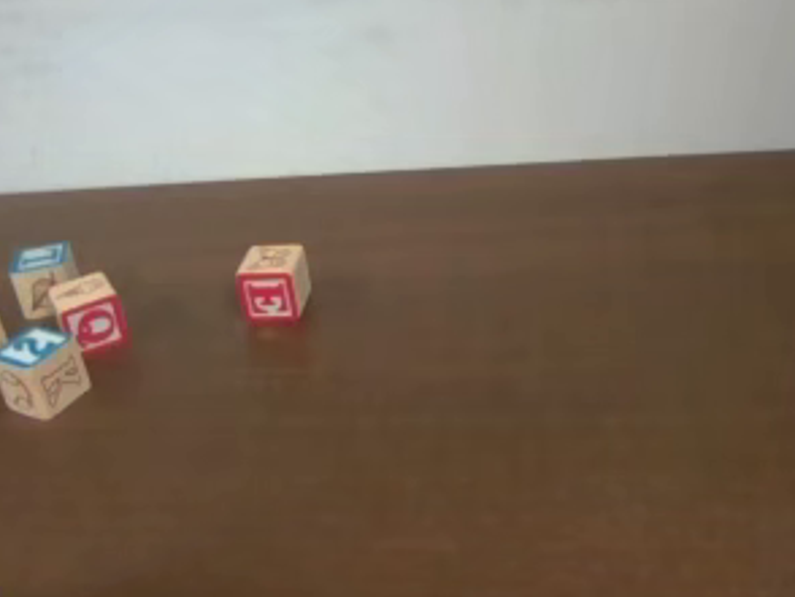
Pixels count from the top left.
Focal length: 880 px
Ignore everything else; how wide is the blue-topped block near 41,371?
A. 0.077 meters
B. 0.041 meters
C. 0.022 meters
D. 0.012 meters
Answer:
B.
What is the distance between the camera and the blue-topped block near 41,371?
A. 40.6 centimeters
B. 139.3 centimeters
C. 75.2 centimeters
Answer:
A.
